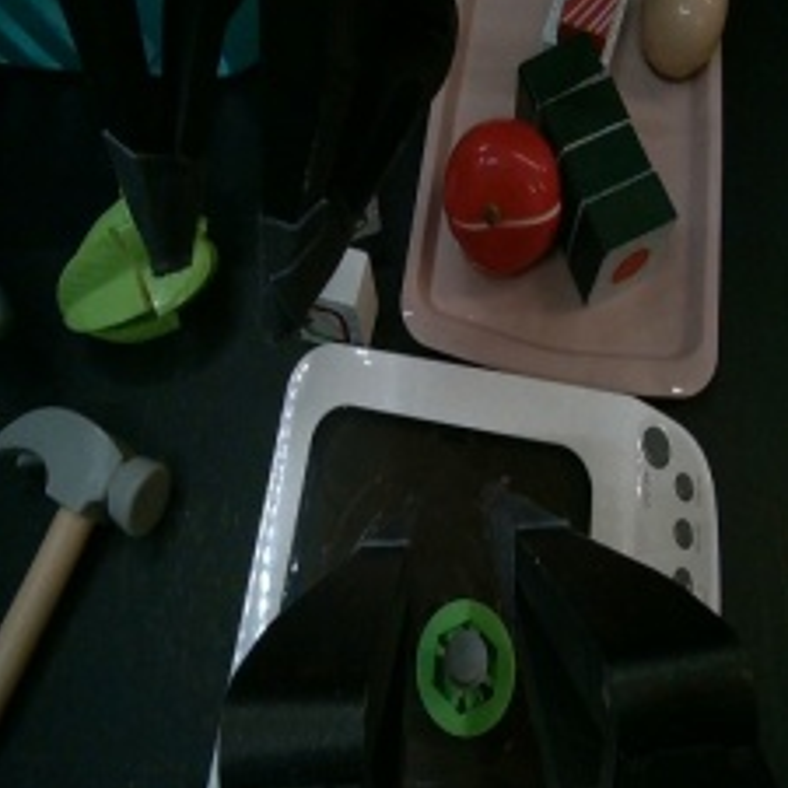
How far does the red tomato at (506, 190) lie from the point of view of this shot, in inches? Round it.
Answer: From the lens, the red tomato at (506, 190) is about 9 in away.
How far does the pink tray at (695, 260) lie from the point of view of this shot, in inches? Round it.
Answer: From the lens, the pink tray at (695, 260) is about 11 in away.
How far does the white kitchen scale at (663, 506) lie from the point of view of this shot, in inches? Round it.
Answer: From the lens, the white kitchen scale at (663, 506) is about 9 in away.
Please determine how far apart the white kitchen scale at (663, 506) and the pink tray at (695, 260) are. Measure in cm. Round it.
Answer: The 3D distance between the white kitchen scale at (663, 506) and the pink tray at (695, 260) comes to 11 cm.
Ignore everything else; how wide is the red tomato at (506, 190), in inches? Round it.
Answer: The red tomato at (506, 190) measures 2 in across.
